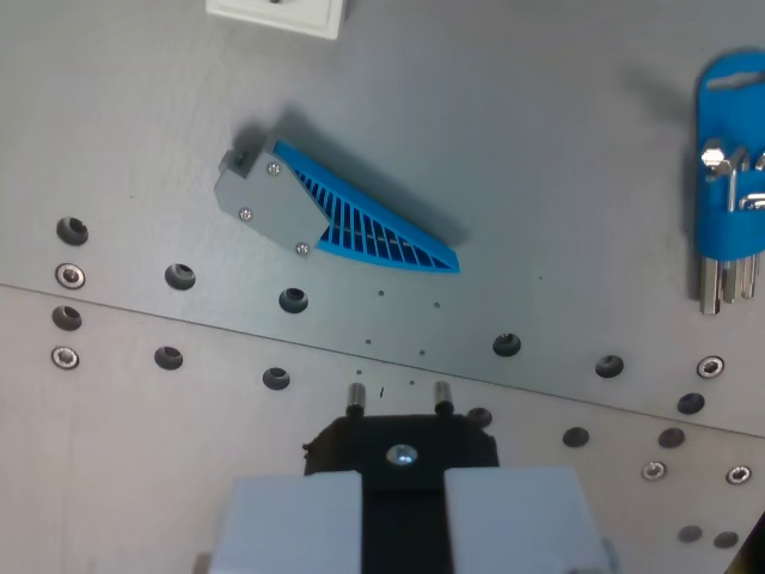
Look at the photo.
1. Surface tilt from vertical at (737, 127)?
61 deg
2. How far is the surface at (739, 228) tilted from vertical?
78 deg
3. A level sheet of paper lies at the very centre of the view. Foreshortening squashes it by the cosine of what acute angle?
26 deg
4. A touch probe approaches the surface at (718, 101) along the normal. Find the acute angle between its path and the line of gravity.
31 deg
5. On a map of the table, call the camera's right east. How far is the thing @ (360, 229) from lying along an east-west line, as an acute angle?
34 deg
